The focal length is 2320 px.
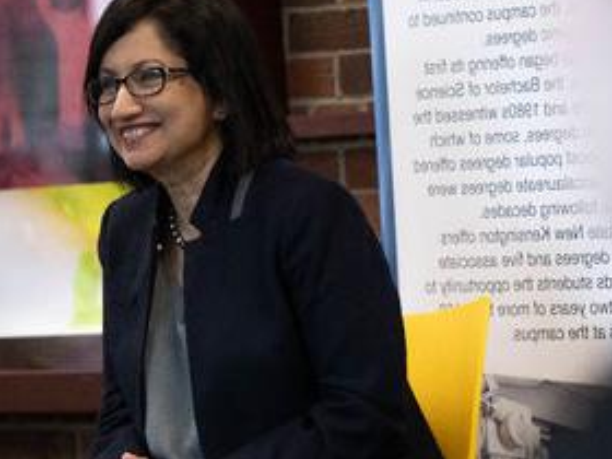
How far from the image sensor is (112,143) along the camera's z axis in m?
3.64

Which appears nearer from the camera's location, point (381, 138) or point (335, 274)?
point (335, 274)

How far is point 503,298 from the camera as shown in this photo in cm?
410

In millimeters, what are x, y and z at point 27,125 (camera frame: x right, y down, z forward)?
(-606, -226, 5020)

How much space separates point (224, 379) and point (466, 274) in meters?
0.80

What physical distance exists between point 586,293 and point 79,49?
142cm

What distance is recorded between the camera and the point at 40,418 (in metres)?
5.14

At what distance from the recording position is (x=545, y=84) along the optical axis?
401 centimetres

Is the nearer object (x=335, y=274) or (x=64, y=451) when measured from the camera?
(x=335, y=274)

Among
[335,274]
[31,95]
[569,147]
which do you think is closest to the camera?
[335,274]

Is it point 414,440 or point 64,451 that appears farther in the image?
point 64,451

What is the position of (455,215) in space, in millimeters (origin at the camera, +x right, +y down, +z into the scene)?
(266, -25, 4127)

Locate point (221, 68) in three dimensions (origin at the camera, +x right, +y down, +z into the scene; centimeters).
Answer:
(-13, -25, 358)

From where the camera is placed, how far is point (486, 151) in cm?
410

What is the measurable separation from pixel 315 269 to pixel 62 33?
1.71 meters

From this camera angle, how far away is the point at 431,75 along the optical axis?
163 inches

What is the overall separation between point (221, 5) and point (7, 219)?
1.54 meters

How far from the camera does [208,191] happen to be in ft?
11.7

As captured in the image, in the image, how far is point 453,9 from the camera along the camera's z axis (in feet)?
13.5

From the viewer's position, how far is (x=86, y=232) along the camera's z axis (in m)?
4.98

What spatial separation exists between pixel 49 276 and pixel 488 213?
4.28ft

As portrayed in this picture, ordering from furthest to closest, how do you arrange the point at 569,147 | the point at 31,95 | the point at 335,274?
the point at 31,95 → the point at 569,147 → the point at 335,274

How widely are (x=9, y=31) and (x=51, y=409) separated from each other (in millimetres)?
825
